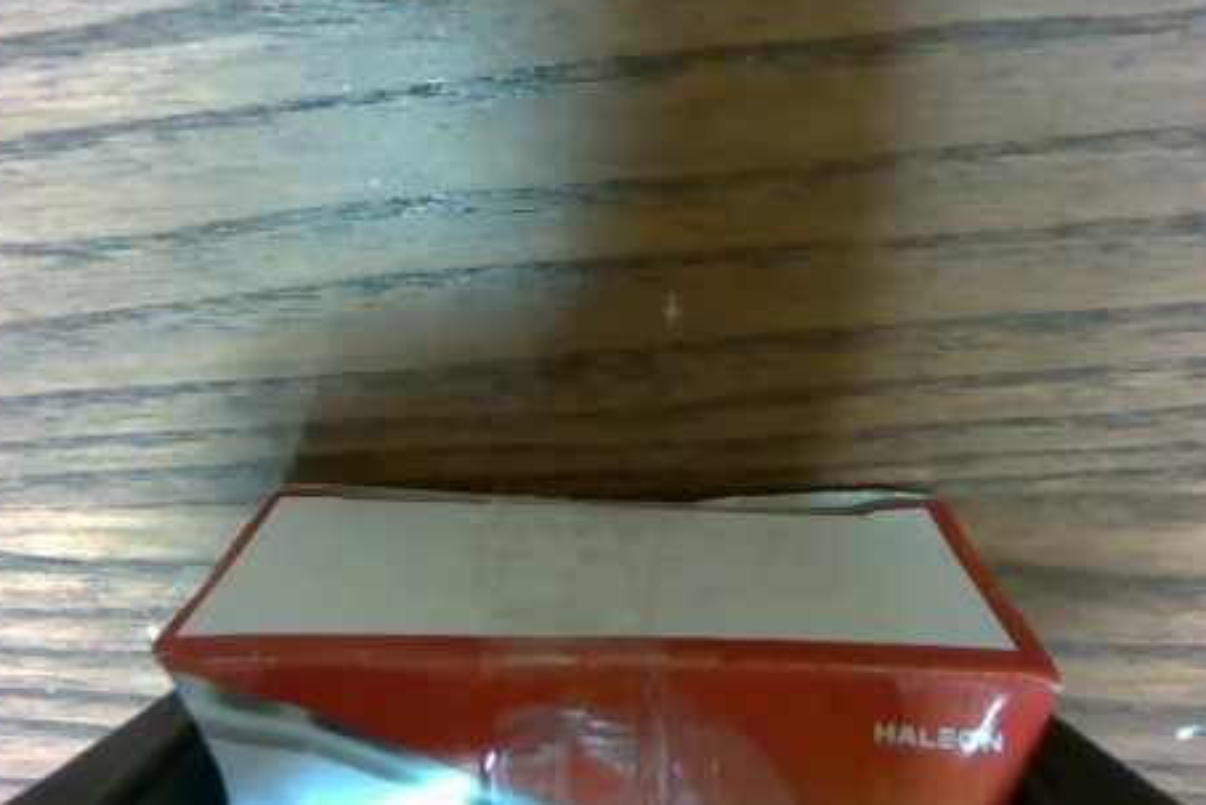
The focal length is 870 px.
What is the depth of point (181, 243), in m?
0.085
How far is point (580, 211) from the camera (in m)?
0.082
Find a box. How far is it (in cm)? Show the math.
Location: (524, 670)
Edge pixels: (166, 665), (1050, 665)
Apparent size = 1050 - 166 = 884 px
Actual size ≈ 6.9 cm
Depth = focal length · actual size / apparent size = 870 · 6.9 / 884 = 6.8 cm
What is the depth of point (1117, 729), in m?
0.102
